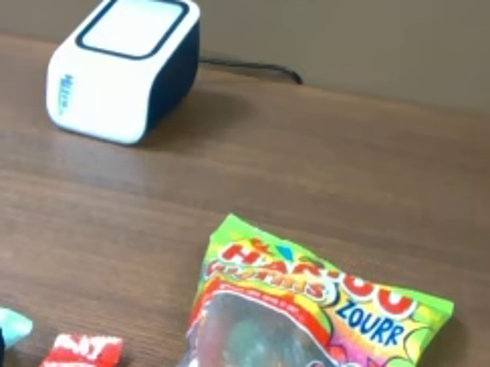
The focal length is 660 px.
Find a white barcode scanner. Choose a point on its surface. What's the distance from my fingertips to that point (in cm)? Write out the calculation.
Where the fingertips would meet: at (315, 342), depth ≈ 9.5 cm
White barcode scanner: at (124, 65), depth ≈ 49.3 cm
Forward = object depth - fingertip depth = 49.3 - 9.5 = 39.8 cm
Right of the fingertips ≈ -14.5 cm
Down from the fingertips ≈ -6.3 cm
Straight-line distance = √(forward² + right² + down²) = √(39.8² + (-14.5)² + (-6.3)²) = 42.8 cm
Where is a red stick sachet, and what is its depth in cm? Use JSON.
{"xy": [83, 357], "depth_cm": 30.6}
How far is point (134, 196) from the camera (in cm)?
44.6
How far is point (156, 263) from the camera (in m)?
0.387
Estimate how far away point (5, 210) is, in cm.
41.7
